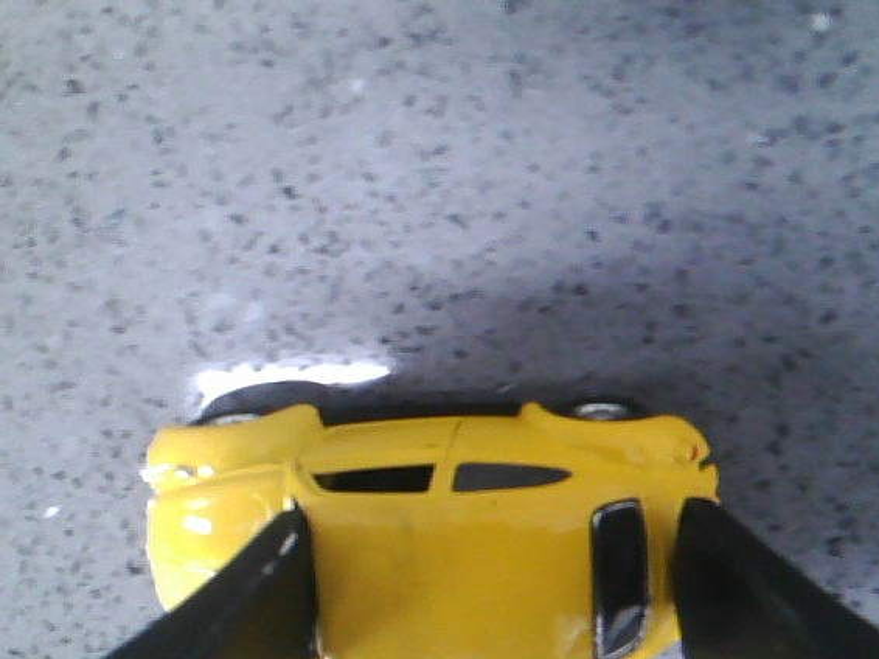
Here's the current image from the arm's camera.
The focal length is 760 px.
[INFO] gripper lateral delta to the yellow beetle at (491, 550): 3 millimetres left.
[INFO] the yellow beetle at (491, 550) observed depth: 114 millimetres.
